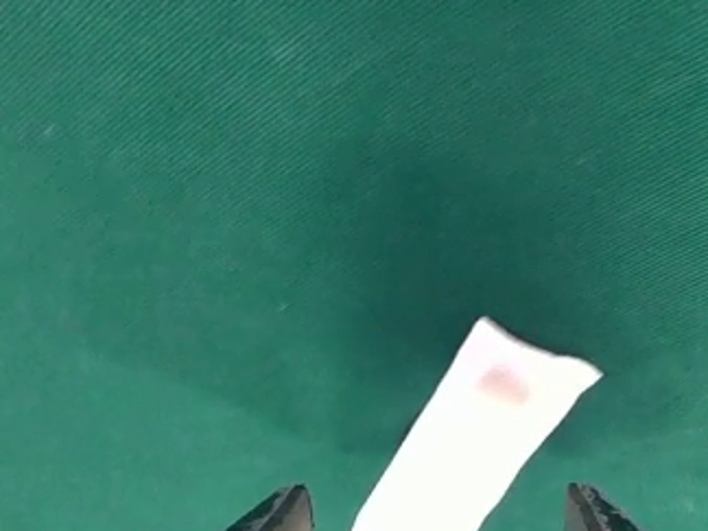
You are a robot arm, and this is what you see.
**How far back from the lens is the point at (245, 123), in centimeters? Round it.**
13 centimeters

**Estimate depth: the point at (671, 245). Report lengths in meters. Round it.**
0.12 meters

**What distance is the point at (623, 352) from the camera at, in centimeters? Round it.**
14 centimeters

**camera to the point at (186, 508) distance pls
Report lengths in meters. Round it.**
0.18 meters

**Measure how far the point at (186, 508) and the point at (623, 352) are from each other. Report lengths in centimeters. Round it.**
10 centimeters

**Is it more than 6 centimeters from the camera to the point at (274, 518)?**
yep

